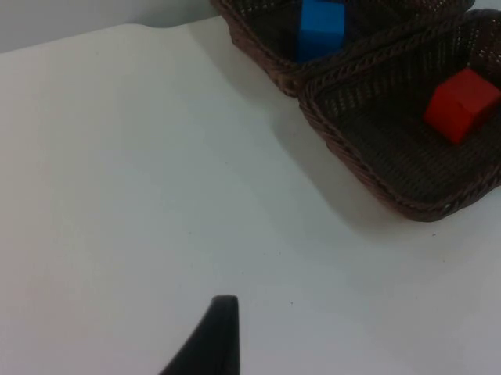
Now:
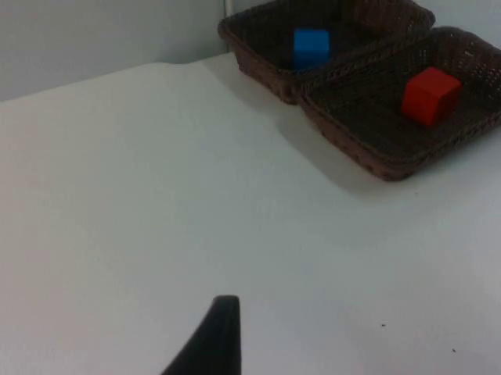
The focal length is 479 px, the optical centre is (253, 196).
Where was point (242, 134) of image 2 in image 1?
[230, 134]
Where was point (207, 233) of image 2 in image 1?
[180, 274]
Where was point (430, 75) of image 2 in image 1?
[466, 80]
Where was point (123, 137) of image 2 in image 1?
[84, 128]
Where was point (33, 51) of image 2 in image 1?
out of view
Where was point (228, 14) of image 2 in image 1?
out of view
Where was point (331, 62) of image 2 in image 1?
[345, 53]
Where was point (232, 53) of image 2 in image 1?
[223, 19]
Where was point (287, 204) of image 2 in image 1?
[279, 238]
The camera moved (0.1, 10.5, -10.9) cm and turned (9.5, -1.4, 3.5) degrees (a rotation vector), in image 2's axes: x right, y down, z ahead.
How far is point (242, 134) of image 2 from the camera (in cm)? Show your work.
Match in image 1: (230, 134)
Lens distortion: small
With the camera's turn undone = (230, 134) rotated by (-9.5, 1.4, -3.5) degrees = (241, 215)
Parallax in y = 215 − 134 = 81 px
Pixels from centre = 215 − 196 = 19 px
Depth = (focal length × move down − pixels from centre × move ahead) ÷ parallax = (479 × 10.5 − 19 × (-10.9)) ÷ 81 = (5029.5 − (-207.1)) ÷ 81 = 5236.6 ÷ 81 = 64.6 cm
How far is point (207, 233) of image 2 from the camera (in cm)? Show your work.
Match in image 1: (180, 274)
Lens distortion: small
With the camera's turn undone = (180, 274) rotated by (-9.5, 1.4, -3.5) degrees = (197, 362)
Parallax in y = 362 − 233 = 129 px
Pixels from centre = 362 − 196 = 166 px
Depth = (focal length × move down − pixels from centre × move ahead) ÷ parallax = (479 × 10.5 − 166 × (-10.9)) ÷ 129 = (5029.5 − (-1809.4)) ÷ 129 = 6838.9 ÷ 129 = 53.0 cm
